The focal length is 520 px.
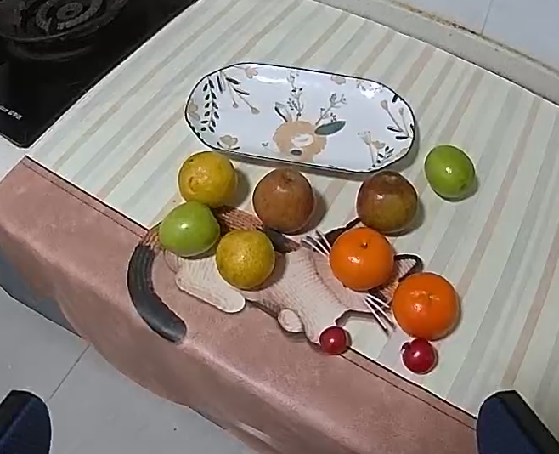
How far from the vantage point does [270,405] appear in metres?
0.47

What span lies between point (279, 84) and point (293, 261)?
0.25 m

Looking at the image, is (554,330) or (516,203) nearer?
(554,330)

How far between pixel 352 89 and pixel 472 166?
187 mm

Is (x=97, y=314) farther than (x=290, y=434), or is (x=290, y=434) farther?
(x=97, y=314)

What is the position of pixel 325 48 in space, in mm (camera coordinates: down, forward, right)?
(-258, 720, 68)

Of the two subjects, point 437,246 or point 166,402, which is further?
point 166,402

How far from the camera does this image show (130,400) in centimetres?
119.5

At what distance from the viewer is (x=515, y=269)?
0.53m

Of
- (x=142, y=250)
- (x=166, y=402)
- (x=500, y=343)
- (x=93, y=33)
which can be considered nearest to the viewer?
(x=500, y=343)

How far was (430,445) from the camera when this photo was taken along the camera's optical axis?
0.43 m

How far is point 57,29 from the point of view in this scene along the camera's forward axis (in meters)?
0.72

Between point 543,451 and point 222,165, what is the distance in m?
0.47

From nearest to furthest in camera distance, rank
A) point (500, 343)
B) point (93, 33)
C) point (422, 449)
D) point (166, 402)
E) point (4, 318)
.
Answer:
point (422, 449) → point (500, 343) → point (93, 33) → point (166, 402) → point (4, 318)

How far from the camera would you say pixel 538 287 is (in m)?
0.52

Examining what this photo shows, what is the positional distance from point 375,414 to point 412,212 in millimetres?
205

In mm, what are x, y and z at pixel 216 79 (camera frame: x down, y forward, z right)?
(-190, 650, -80)

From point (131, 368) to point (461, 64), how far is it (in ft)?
2.08

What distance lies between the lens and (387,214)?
20.32 inches

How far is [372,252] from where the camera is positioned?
49.1cm

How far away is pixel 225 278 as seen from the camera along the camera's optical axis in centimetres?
50.0

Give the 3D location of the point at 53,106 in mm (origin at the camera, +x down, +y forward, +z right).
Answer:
(-168, 659, -311)

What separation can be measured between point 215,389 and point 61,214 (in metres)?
0.27
